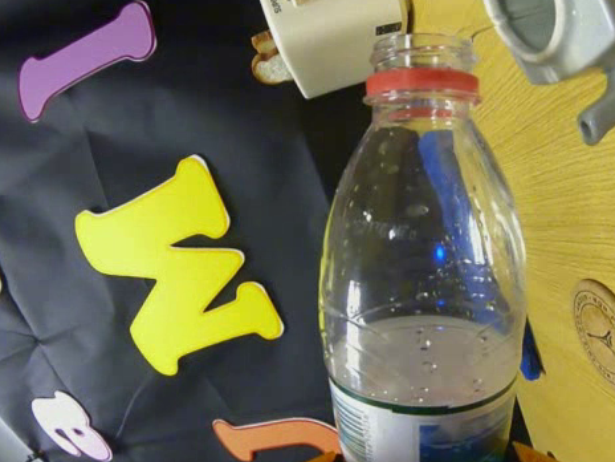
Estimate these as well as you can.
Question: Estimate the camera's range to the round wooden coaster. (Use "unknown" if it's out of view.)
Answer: 27.6cm

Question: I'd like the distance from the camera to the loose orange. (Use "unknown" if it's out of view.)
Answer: unknown

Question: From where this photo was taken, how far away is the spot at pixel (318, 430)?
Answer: 67.9cm

